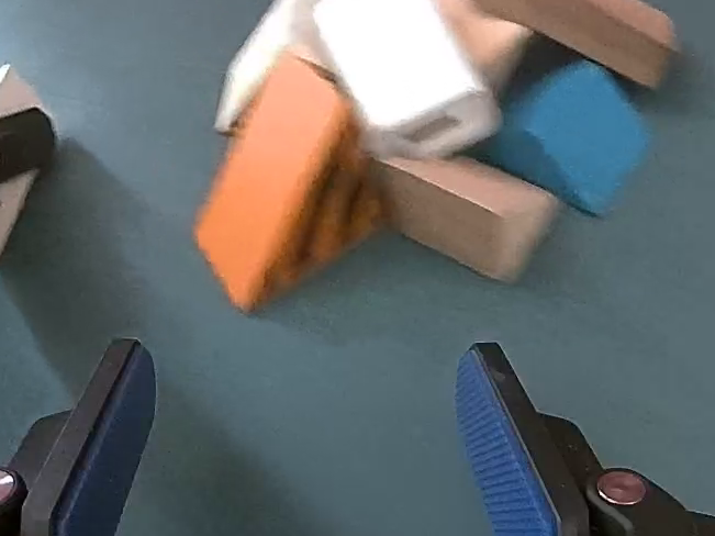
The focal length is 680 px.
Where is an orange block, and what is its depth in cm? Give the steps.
Location: (283, 192)
Opposite edges: (238, 126), (331, 261)
Size in pixels = sqrt((331 - 238)^2 + (261 - 126)^2) = 164 px
Actual size: about 4.0 cm
Distance = focal length * actual size / size in pixels = 680 * 4.0 / 164 = 16.6 cm
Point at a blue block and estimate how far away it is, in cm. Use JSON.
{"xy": [574, 137], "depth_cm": 15.4}
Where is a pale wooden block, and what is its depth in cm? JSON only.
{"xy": [470, 214], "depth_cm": 14.3}
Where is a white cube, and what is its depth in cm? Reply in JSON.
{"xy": [404, 66], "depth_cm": 15.6}
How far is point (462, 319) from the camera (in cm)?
14.9
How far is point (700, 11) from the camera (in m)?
0.188
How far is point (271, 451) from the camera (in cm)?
14.1
